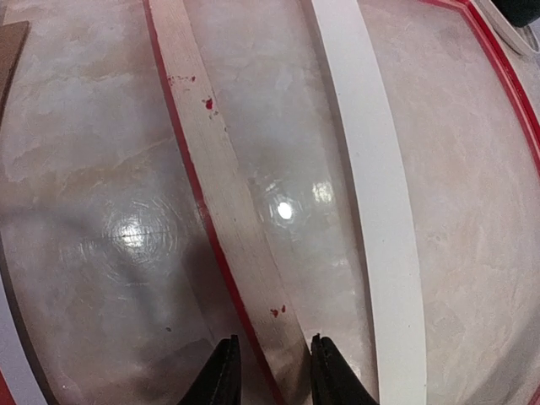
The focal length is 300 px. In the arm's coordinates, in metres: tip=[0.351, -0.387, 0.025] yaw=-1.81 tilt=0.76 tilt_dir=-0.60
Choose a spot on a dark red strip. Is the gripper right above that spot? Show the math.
Dark red strip: at (199, 198)
Spot straight below the gripper: (274, 350)
Gap right in the picture ~ -0.025 m
Gap up in the picture ~ 0.056 m
Picture right, in the arm's axes = (cos(yaw), sin(yaw)) = (cos(-1.81), sin(-1.81)) = (-0.237, -0.972)
Picture up, in the arm's axes = (-sin(yaw), cos(yaw)) = (0.972, -0.237)
Move = gap right * picture right + gap up * picture up = -0.025 * (-0.237, -0.972) + 0.056 * (0.972, -0.237) = (0.060, 0.011) m
New position = tip + move = (0.351, -0.387) + (0.060, 0.011) = (0.411, -0.376) m
Distance to move = sqrt(0.060**2 + 0.011**2) = 0.061 m
Lined up (within 0.02 m)? 0.061 >= 0.02, so no
